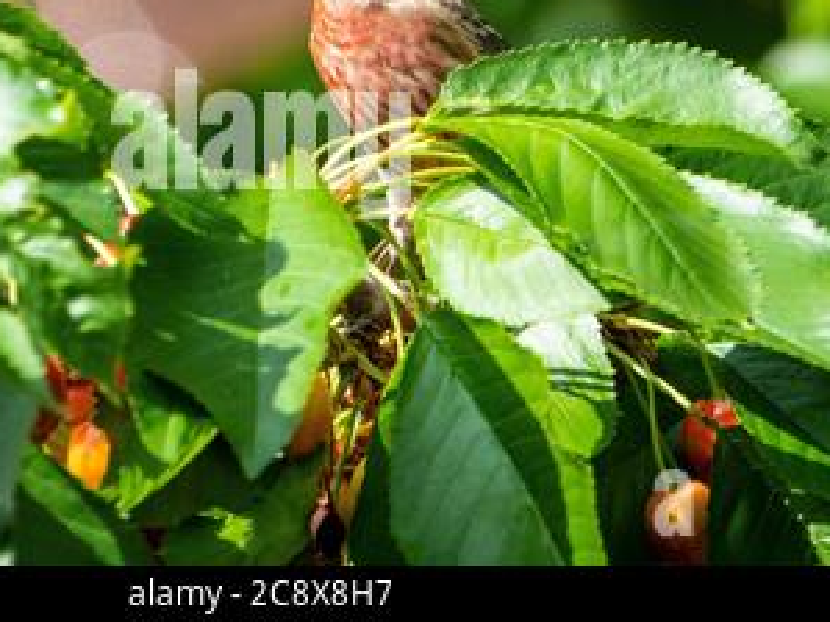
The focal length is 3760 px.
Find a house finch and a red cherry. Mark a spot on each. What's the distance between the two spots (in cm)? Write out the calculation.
House finch: at (373, 1), depth ≈ 93.4 cm
Red cherry: at (706, 434), depth ≈ 63.7 cm
Offset across the image ≈ 9.9 cm
Depth offset = 93.4 - 63.7 = 29.7 cm
Straight-line distance = sqrt(offset across the image^2 + depth offset^2) = sqrt(9.9^2 + 29.7^2) = 31.3 cm
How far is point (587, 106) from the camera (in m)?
0.622
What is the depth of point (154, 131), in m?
0.608
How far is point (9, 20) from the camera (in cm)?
59.9
